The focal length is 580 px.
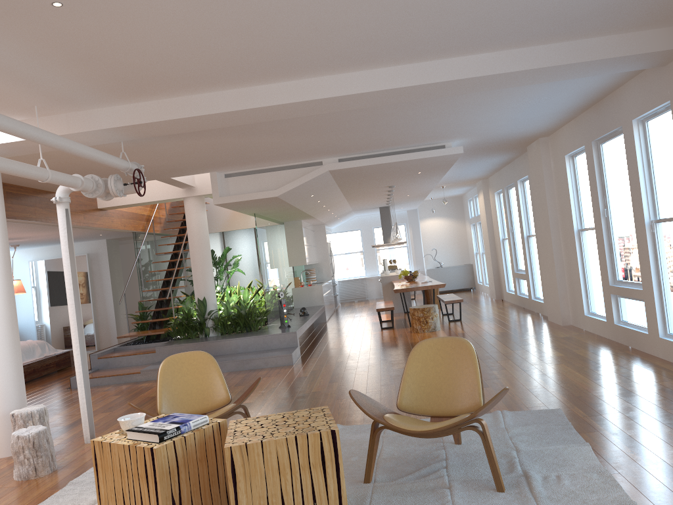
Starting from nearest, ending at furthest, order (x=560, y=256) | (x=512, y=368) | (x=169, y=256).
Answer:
(x=512, y=368)
(x=560, y=256)
(x=169, y=256)

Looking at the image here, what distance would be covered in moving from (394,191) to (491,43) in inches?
280

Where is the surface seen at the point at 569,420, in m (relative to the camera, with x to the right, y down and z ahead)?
(1.65, 1.19, 4.14)

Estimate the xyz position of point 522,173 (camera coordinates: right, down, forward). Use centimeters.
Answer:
(318, -134, 996)

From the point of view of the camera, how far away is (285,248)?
41.4 ft

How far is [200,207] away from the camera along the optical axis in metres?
9.16

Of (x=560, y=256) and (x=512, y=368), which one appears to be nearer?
(x=512, y=368)

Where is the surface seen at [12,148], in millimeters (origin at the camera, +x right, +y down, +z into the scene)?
(-2828, -904, 5093)

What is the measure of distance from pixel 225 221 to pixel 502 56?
31.8 feet

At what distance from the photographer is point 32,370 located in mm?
9157

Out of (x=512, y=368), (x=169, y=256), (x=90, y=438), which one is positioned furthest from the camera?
(x=169, y=256)

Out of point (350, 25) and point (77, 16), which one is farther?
point (350, 25)

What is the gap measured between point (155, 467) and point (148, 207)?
29.6ft

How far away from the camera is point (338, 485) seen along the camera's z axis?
283cm

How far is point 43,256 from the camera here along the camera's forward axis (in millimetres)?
12644

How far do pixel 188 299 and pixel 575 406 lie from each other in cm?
657

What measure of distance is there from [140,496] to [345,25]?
2968mm

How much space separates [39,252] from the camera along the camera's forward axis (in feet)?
41.5

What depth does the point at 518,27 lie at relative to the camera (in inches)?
162

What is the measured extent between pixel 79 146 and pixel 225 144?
79.1 inches

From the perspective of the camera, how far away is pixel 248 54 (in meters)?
3.99

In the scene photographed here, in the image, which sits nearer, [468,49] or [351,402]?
[468,49]

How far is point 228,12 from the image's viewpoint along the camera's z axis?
3.32m
